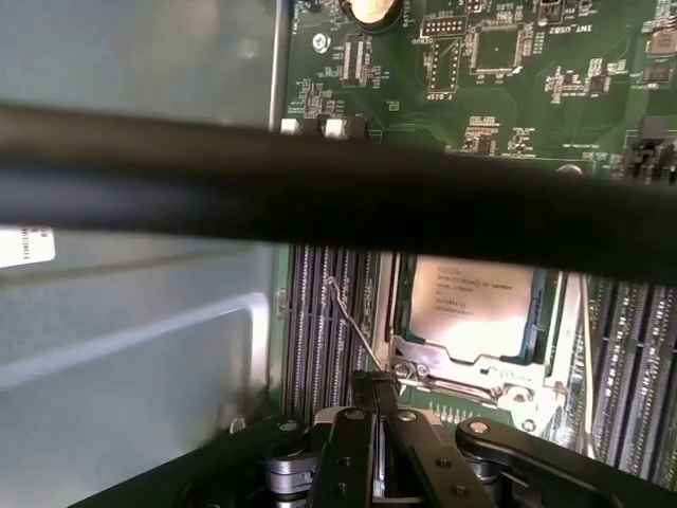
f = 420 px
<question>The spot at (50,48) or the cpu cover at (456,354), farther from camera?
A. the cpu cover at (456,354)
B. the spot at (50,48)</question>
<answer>A. the cpu cover at (456,354)</answer>
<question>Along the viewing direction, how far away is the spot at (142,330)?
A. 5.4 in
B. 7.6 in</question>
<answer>A. 5.4 in</answer>
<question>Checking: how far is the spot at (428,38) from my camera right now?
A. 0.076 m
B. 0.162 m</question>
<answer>B. 0.162 m</answer>
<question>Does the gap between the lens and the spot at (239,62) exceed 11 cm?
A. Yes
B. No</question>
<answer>A. Yes</answer>
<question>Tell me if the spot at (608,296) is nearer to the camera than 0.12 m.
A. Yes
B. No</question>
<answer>B. No</answer>
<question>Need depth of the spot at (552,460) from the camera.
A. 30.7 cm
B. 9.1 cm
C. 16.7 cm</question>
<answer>B. 9.1 cm</answer>
